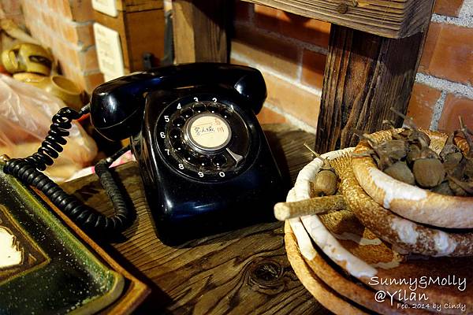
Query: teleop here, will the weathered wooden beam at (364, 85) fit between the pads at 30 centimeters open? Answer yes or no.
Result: yes
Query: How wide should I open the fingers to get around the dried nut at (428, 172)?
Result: 2.8 centimeters
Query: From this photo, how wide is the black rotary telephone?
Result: 22.4 centimeters
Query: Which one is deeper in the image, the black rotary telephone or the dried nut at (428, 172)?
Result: the black rotary telephone
